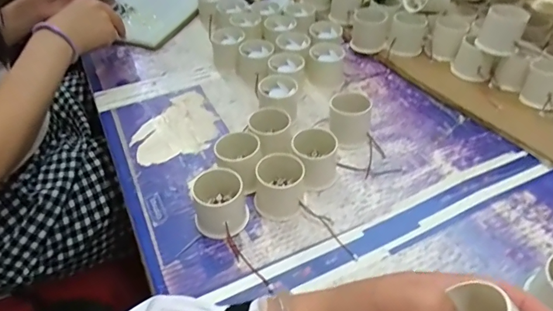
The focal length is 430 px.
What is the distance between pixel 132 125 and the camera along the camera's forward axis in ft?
1.88

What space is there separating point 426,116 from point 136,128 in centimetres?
39.2

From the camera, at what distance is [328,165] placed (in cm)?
49.0

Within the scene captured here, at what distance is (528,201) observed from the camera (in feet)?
1.50

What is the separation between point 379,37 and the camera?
2.240 feet

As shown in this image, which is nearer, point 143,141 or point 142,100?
point 143,141

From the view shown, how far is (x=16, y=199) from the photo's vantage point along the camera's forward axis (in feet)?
1.98

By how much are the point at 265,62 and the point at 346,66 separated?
0.13 metres

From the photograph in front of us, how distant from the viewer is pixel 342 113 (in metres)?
0.52

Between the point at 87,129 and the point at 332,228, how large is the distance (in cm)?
47.1

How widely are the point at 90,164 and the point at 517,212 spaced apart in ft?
1.91

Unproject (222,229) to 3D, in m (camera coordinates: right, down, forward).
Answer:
(-0.056, 0.076, 0.442)

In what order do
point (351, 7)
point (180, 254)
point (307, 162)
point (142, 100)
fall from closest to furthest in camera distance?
point (180, 254) < point (307, 162) < point (142, 100) < point (351, 7)

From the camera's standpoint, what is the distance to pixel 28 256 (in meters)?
0.60

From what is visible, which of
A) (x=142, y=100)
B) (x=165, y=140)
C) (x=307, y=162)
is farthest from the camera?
(x=142, y=100)

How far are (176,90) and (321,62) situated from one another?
0.22 metres

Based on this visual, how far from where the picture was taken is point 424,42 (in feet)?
2.20

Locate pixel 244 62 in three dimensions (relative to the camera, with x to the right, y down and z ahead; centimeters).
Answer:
(-4.7, -13.8, 63.5)

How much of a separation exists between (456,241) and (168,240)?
29.3 centimetres

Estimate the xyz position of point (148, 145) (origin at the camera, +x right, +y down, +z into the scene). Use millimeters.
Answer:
(-163, -12, 547)

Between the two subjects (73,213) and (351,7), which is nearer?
(73,213)

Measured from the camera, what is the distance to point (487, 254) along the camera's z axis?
418mm
